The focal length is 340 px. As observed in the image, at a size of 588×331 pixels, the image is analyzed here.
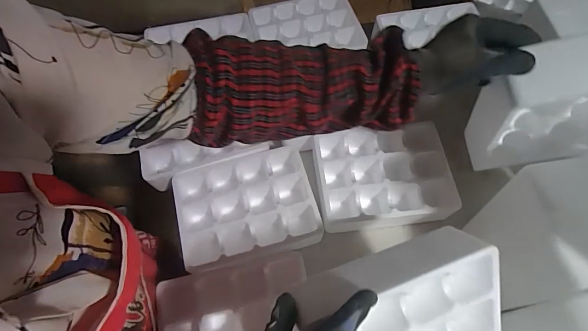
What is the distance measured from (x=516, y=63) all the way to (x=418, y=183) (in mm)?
302

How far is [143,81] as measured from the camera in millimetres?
288

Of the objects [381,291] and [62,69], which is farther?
[381,291]

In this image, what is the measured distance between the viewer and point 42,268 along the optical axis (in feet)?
0.732

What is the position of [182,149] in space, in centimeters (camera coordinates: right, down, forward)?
(-22.8, -3.2, 69.6)

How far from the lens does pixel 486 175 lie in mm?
686

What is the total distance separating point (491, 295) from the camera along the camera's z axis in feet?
1.311

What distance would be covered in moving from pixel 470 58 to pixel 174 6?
0.734 m

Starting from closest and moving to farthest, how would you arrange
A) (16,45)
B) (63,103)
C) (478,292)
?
(16,45) < (63,103) < (478,292)

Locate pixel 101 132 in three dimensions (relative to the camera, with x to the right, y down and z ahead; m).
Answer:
(-0.164, -0.028, 0.291)

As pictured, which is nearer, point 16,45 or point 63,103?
point 16,45

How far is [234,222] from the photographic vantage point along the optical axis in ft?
1.977

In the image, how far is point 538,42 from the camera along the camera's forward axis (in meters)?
0.373

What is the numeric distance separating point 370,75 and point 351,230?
0.377 m

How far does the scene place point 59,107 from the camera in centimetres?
24.7

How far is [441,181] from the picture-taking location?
24.81 inches

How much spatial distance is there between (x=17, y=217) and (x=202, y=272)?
1.256ft

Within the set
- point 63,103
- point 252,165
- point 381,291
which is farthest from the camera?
point 252,165

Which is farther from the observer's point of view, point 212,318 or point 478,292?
point 212,318

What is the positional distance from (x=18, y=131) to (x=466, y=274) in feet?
1.404

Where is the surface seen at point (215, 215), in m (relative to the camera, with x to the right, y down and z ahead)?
(-0.143, 0.092, 0.624)

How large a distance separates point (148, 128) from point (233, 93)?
89 mm

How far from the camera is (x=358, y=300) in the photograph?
31.4cm
